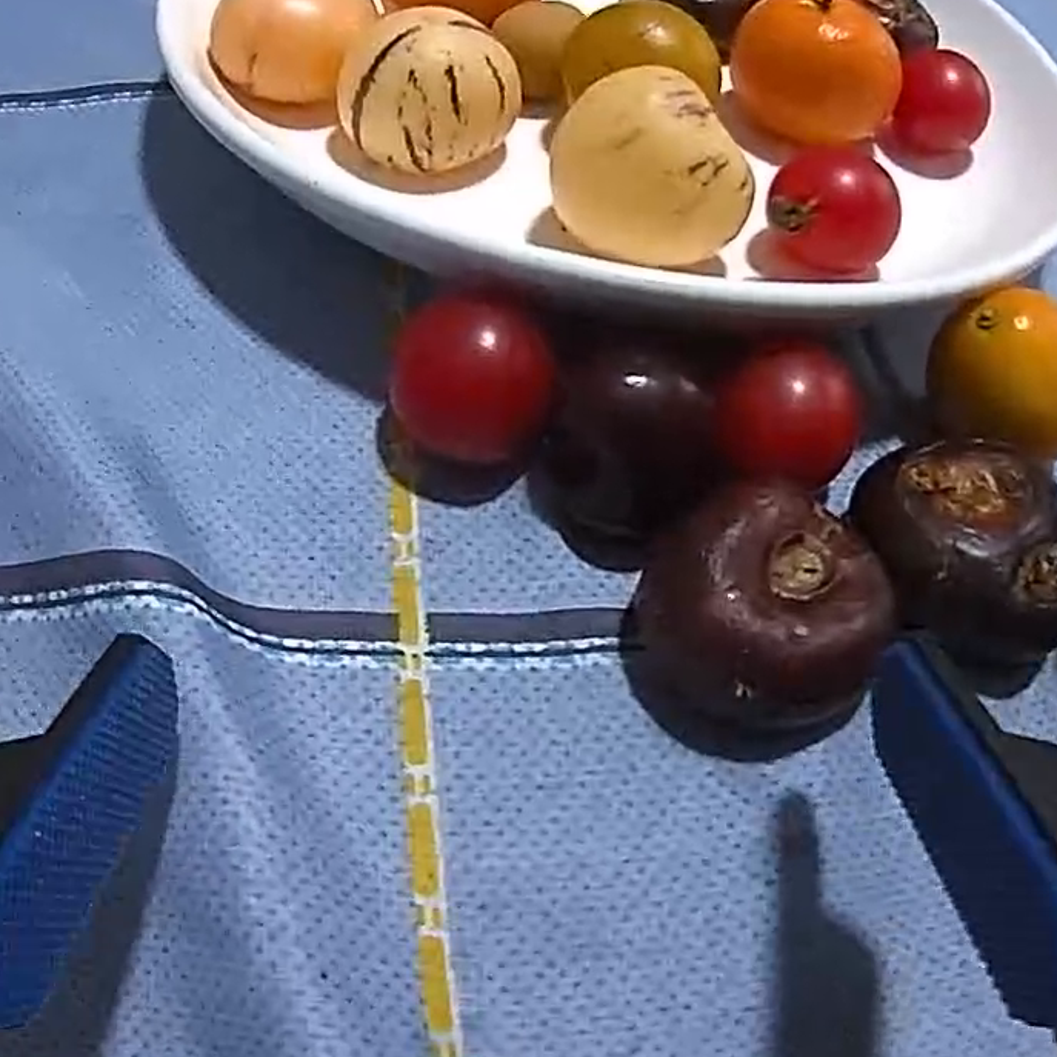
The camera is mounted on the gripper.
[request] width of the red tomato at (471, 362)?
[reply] 27 millimeters
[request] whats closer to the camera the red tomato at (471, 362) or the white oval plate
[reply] The red tomato
